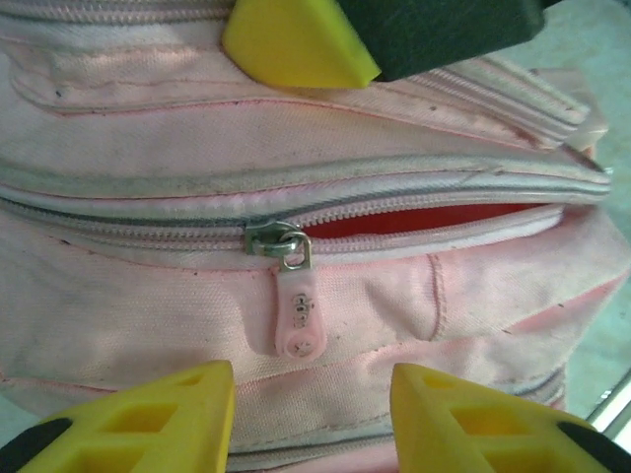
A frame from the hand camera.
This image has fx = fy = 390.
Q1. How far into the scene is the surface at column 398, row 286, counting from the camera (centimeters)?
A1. About 11.5 cm.

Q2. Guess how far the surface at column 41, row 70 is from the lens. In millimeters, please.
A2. Estimated at 90 mm.

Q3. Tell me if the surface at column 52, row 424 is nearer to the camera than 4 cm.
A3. Nope

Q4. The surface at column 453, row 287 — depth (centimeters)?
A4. It's 12.1 cm away.

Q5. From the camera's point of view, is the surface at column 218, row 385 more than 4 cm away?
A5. Yep

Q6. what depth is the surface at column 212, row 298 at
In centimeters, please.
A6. Close to 10.0 cm.

